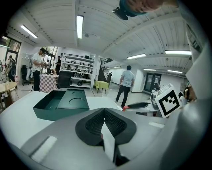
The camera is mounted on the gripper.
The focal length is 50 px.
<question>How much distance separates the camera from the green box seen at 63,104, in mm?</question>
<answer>Roughly 172 mm</answer>
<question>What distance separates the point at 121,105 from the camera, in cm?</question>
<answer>Roughly 200.1 cm</answer>
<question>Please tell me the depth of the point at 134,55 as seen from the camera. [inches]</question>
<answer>Roughly 94.7 in</answer>
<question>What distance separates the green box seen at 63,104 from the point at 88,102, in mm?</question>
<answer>Roughly 215 mm</answer>
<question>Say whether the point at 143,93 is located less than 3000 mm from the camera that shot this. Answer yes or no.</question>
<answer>No</answer>
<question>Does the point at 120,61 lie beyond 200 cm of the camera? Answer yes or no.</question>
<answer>Yes</answer>
